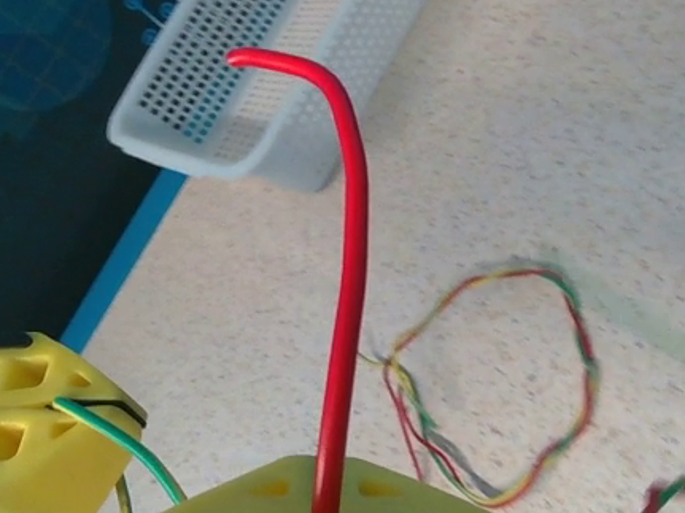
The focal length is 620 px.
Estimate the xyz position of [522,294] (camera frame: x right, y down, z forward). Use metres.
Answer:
(0.115, 0.025, 0.405)

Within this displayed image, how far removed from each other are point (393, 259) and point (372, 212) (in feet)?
0.173

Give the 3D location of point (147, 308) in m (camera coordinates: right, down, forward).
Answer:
(-0.203, 0.054, 0.637)

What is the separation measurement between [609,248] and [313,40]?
0.398 meters

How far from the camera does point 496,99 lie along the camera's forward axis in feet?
1.592

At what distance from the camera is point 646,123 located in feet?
1.332

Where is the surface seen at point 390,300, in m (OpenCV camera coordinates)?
(0.035, 0.033, 0.464)

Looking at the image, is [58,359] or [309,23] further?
[309,23]

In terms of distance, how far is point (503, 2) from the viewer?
20.68 inches

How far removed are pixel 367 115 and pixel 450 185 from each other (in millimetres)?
129

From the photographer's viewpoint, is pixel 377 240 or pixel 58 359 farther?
pixel 377 240

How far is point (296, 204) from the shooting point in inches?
22.44

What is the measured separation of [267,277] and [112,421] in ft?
1.308

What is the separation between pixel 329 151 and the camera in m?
0.535

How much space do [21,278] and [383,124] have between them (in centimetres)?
44.3

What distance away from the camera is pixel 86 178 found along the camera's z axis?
69.9 centimetres

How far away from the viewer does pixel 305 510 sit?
0.239ft

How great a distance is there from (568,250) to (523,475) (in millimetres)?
142

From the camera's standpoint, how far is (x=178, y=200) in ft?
2.248

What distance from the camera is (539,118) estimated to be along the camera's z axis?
0.454m

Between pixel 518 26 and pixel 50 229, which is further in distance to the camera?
pixel 50 229

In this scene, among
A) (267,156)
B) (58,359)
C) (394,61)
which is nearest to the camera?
(58,359)

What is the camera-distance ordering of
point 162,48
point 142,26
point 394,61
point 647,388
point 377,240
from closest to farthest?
point 647,388 → point 377,240 → point 394,61 → point 162,48 → point 142,26
